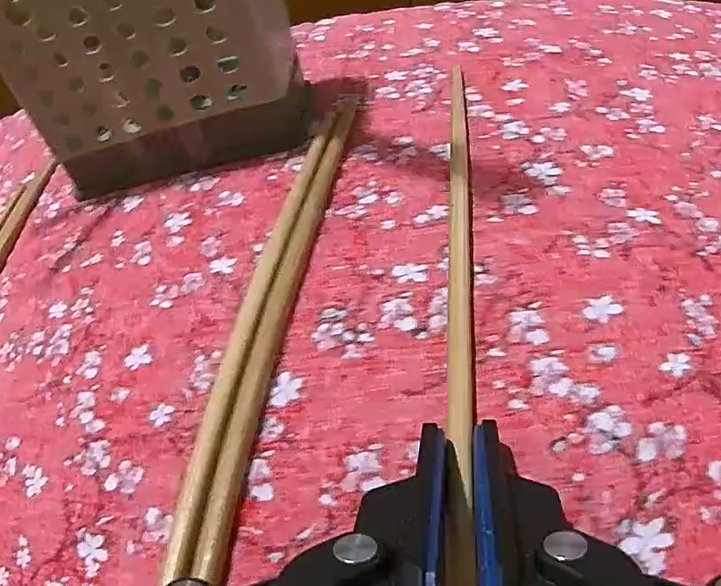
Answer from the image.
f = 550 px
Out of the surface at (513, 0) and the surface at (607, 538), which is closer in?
surface at (607, 538)

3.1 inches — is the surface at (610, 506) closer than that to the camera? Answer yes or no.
No

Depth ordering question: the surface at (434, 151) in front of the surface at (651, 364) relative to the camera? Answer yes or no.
No

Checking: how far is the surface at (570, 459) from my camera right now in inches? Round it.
5

